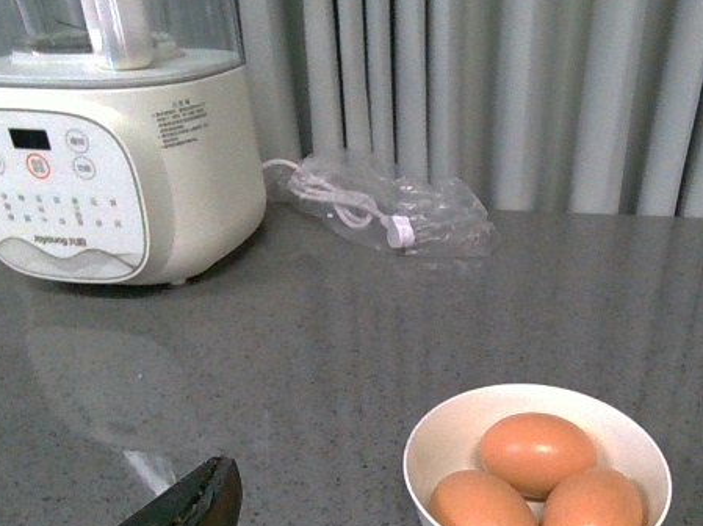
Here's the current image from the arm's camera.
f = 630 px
The egg seen at (473, 504) lies roughly 0.171m from the fingertips.
The small white bowl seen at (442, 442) lies roughly 0.210m from the fingertips.
